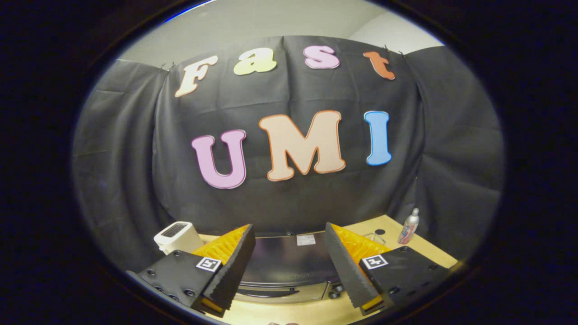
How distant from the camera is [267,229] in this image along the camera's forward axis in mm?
680

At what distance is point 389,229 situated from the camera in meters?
0.56

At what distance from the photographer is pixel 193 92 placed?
57.6 centimetres

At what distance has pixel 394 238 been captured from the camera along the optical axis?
1.588 ft

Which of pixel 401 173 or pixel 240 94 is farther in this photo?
pixel 401 173

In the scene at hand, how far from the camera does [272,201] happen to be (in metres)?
0.66

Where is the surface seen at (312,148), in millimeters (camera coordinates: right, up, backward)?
(83, 96, -619)

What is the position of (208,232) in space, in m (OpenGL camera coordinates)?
(-0.481, -0.420, -0.675)

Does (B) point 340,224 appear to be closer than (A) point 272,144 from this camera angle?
No

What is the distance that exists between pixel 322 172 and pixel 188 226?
654 millimetres

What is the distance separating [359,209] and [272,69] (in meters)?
0.94

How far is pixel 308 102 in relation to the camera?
60.0cm

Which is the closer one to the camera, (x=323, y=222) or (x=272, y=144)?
(x=272, y=144)

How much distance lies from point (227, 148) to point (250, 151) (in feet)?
0.38

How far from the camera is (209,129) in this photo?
0.61m

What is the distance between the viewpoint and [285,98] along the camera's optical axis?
23.33 inches

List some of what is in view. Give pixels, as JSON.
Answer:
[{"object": "light wooden table", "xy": [429, 248]}]

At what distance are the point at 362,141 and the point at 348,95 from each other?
0.889 feet
